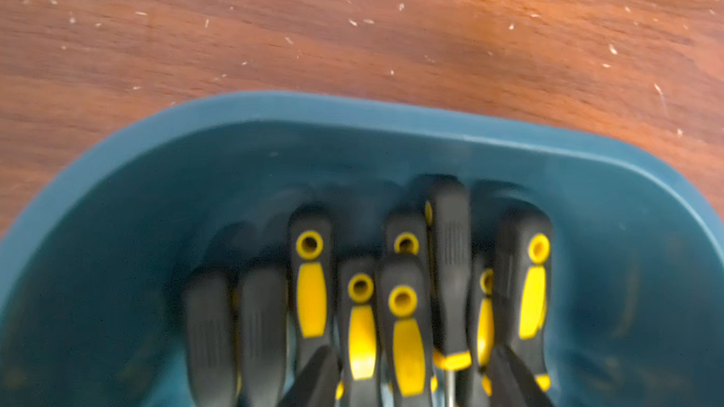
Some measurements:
claw tip to the file tools seen at x=407, y=337 distance	1.5 cm
